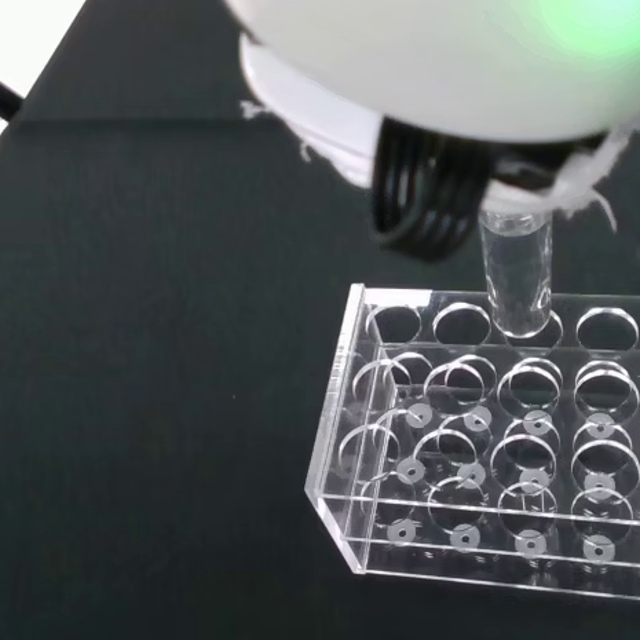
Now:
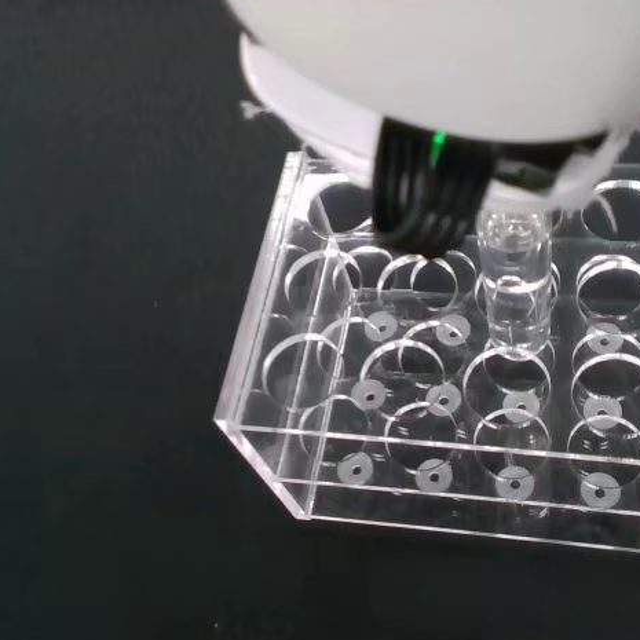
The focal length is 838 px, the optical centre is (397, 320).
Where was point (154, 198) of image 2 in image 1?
[232, 310]
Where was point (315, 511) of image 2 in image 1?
[369, 566]
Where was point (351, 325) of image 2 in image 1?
[397, 415]
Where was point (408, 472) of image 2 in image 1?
[445, 532]
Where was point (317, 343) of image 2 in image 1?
[372, 430]
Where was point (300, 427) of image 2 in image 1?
[361, 495]
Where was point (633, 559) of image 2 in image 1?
[627, 605]
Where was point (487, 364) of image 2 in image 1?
[507, 447]
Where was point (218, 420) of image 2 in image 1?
[307, 489]
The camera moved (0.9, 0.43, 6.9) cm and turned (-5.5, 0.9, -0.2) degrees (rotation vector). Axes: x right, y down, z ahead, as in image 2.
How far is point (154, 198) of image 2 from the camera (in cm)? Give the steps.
Match in image 1: (232, 310)
Lens distortion: small
Without the rotation = (232, 310) rotated by (5.5, -0.9, 0.2) degrees = (217, 228)
Parallax in x = 217 − 154 = 63 px
Pixels from centre = 217 − 397 = -180 px
Depth = (focal length × move right − pixels from centre × move ahead) ÷ parallax = (838 × 0.9 − (-180) × 6.9) ÷ 63 = (754.2 − (-1242)) ÷ 63 = 1996.2 ÷ 63 = 31.7 cm
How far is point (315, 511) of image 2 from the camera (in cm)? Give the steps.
Match in image 1: (369, 566)
Lens distortion: small
Without the rotation = (369, 566) rotated by (5.5, -0.9, 0.2) degrees = (356, 481)
Parallax in x = 356 − 315 = 41 px
Pixels from centre = 356 − 397 = -41 px
Depth = (focal length × move right − pixels from centre × move ahead) ÷ parallax = (838 × 0.9 − (-41) × 6.9) ÷ 41 = (754.2 − (-282.9)) ÷ 41 = 1037.1 ÷ 41 = 25.3 cm
